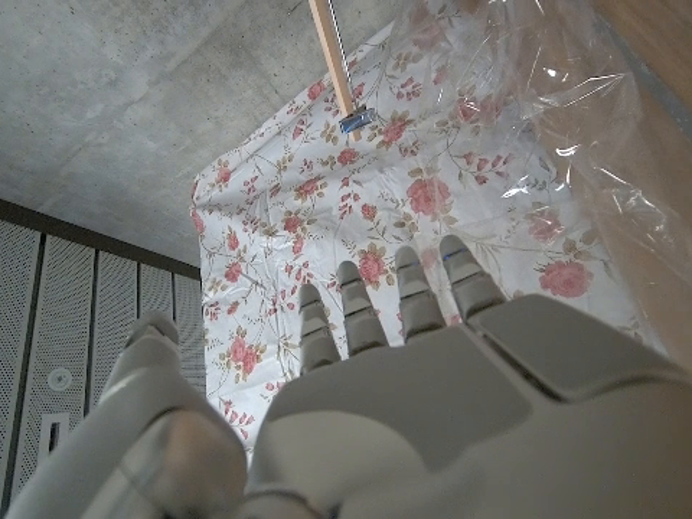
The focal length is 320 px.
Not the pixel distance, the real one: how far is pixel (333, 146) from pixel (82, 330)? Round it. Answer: Looks like 119 cm.
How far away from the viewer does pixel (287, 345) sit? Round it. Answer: I'd say 72 cm.
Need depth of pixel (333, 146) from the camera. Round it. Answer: The camera is 87 cm from pixel (333, 146).
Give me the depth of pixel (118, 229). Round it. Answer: Maybe 140 cm.
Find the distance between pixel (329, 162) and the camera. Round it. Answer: 86 cm from the camera.
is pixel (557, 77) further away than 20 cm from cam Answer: Yes
